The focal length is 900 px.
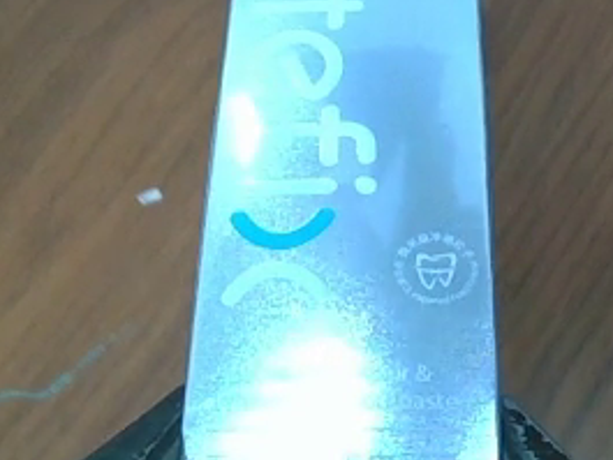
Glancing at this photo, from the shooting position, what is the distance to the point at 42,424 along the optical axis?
0.190m

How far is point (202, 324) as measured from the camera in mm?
129

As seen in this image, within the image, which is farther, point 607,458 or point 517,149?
point 517,149

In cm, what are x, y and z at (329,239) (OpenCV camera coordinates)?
(0.4, 0.1, 13.4)

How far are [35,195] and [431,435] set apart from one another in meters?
0.136

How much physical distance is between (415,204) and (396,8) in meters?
0.040

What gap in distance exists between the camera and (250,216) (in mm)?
137

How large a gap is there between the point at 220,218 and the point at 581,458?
83 millimetres

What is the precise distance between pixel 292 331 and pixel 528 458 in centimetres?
3.7

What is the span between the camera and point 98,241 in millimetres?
211

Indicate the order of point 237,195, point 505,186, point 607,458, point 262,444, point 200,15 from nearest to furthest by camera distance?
point 262,444 < point 237,195 < point 607,458 < point 505,186 < point 200,15

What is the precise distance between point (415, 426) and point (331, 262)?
28 millimetres

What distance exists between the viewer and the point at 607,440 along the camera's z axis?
0.541ft

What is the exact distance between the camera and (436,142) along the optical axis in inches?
5.56

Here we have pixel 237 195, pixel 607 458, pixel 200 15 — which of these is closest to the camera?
pixel 237 195

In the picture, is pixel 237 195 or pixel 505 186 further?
pixel 505 186

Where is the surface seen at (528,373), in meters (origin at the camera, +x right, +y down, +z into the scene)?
(0.044, 0.028, 0.175)

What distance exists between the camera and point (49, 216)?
217 mm

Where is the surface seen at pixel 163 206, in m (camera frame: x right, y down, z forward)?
(-0.033, -0.005, 0.212)

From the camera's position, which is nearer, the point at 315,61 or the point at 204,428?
the point at 204,428

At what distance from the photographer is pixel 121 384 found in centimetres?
19.1

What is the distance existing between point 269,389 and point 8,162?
13.0 centimetres

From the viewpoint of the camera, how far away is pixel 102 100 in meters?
0.233
